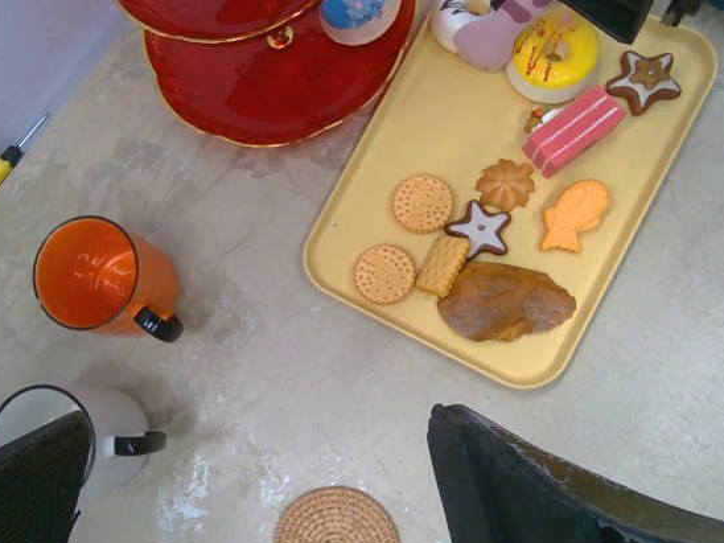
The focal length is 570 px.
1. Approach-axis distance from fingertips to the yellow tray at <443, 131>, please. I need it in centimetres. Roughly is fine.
Around 35 cm forward.
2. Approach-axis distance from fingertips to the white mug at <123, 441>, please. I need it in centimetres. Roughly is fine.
Around 13 cm forward.
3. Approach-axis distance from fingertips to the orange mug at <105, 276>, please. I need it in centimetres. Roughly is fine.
Around 28 cm forward.
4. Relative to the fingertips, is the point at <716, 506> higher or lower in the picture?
The point at <716, 506> is lower in the picture.
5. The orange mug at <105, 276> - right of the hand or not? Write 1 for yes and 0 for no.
0
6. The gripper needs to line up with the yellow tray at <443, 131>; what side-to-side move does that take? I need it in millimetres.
About 128 mm right, I think.
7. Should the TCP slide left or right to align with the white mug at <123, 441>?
The white mug at <123, 441>? left.
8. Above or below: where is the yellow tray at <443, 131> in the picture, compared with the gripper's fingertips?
The yellow tray at <443, 131> appears above the gripper's fingertips in the picture.
